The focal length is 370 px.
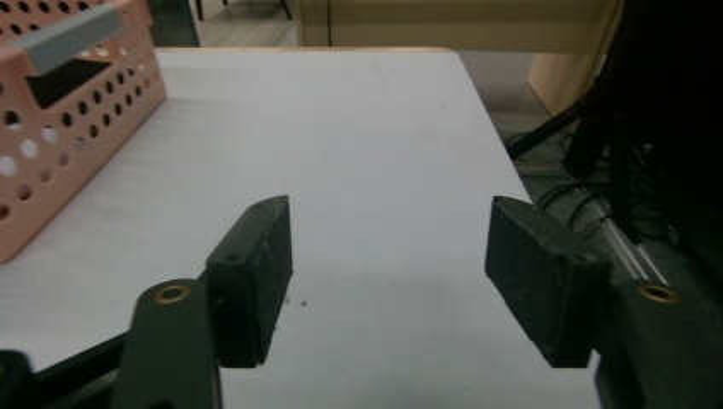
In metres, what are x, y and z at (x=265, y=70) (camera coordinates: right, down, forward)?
(-0.093, -0.132, 0.363)

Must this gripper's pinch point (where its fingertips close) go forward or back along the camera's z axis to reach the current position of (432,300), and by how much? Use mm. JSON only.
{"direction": "forward", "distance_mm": 44}

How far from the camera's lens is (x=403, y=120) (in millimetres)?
279

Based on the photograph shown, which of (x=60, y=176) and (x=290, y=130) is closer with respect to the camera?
(x=60, y=176)

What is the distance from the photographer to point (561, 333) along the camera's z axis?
0.073 meters

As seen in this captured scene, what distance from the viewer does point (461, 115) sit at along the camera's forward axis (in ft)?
0.933

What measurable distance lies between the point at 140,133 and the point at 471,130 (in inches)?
9.54

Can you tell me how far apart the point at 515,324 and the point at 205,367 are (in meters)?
0.128

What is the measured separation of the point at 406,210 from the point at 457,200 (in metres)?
0.030

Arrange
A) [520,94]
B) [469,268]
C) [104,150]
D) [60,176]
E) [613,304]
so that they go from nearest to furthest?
1. [613,304]
2. [469,268]
3. [60,176]
4. [104,150]
5. [520,94]

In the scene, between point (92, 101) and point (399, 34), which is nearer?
point (92, 101)

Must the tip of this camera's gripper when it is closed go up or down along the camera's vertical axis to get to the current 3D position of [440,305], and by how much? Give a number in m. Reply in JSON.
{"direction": "down", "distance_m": 0.034}

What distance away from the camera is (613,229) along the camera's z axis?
1120 mm

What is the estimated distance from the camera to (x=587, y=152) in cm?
127.7

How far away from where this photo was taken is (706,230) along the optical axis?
979 mm

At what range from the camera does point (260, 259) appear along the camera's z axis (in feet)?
0.242

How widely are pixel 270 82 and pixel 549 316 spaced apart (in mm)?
322

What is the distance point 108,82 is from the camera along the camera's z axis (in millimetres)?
239

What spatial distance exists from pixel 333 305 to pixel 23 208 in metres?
0.162

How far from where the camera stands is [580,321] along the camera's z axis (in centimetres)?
7.2

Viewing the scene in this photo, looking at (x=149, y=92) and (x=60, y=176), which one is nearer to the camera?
(x=60, y=176)

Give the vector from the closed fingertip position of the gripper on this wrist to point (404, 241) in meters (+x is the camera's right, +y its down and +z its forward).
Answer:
(0.013, 0.009, 0.071)

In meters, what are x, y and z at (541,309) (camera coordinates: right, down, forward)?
(0.038, 0.022, 0.077)

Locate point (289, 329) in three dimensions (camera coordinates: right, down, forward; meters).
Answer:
(-0.028, 0.050, 0.148)

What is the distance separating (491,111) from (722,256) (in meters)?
1.022

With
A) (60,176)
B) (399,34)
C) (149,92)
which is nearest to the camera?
(60,176)

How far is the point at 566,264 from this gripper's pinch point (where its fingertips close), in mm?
52
